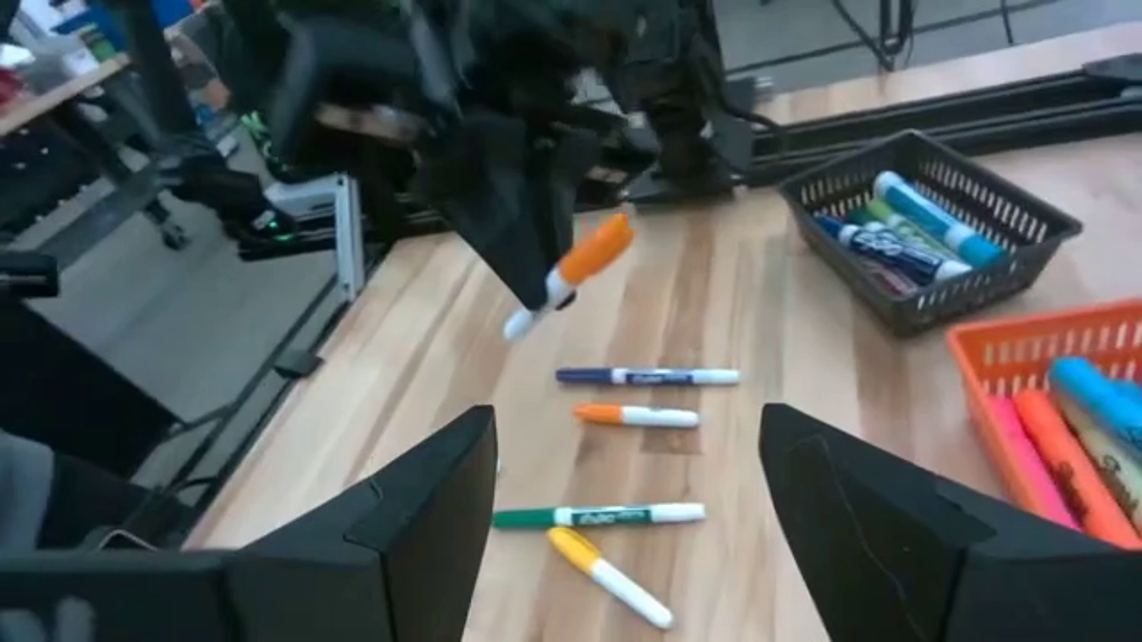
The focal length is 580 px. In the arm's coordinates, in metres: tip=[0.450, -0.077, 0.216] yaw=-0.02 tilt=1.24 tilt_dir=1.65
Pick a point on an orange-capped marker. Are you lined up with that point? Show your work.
Orange-capped marker: at (600, 248)
Spot straight below the gripper: below the picture
Gap right in the picture ≈ -0.011 m
Gap up in the picture ≈ 0.118 m
Picture right, in the arm's axes = (cos(yaw), sin(yaw)) = (cos(-0.02), sin(-0.02)) = (1.000, -0.020)
Picture up, in the arm's axes = (-sin(yaw), cos(yaw)) = (0.020, 1.000)
Move = gap right · picture right + gap up · picture up = -0.011 · (1.000, -0.020) + 0.118 · (0.020, 1.000) = (-0.009, 0.118) m
New position = tip + move = (0.450, -0.077) + (-0.009, 0.118) = (0.441, 0.041) m
Distance to move = √((-0.009)² + 0.118²) = 0.118 m
Lined up (within 0.02 m)? 0.118 ≥ 0.02, so no
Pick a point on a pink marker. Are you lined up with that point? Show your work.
Pink marker: at (1032, 469)
Spot straight below the gripper: below the picture
Gap right in the picture ≈ 0.159 m
Gap up in the picture ≈ 0.091 m
Picture right, in the arm's axes = (cos(yaw), sin(yaw)) = (cos(-0.02), sin(-0.02)) = (1.000, -0.020)
Picture up, in the arm's axes = (-sin(yaw), cos(yaw)) = (0.020, 1.000)
Move = gap right · picture right + gap up · picture up = 0.159 · (1.000, -0.020) + 0.091 · (0.020, 1.000) = (0.161, 0.088) m
New position = tip + move = (0.450, -0.077) + (0.161, 0.088) = (0.611, 0.011) m
Distance to move = √(0.161² + 0.088²) = 0.183 m
Lined up (within 0.02 m)? 0.183 ≥ 0.02, so no
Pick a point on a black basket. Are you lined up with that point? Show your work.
Black basket: at (1021, 223)
Spot straight below the gripper: below the picture
Gap right in the picture ≈ 0.227 m
Gap up in the picture ≈ 0.238 m
Picture right, in the arm's axes = (cos(yaw), sin(yaw)) = (cos(-0.02), sin(-0.02)) = (1.000, -0.020)
Picture up, in the arm's axes = (-sin(yaw), cos(yaw)) = (0.020, 1.000)
Move = gap right · picture right + gap up · picture up = 0.227 · (1.000, -0.020) + 0.238 · (0.020, 1.000) = (0.232, 0.233) m
New position = tip + move = (0.450, -0.077) + (0.232, 0.233) = (0.682, 0.156) m
Distance to move = √(0.232² + 0.233²) = 0.329 m
Lined up (within 0.02 m)? 0.329 ≥ 0.02, so no
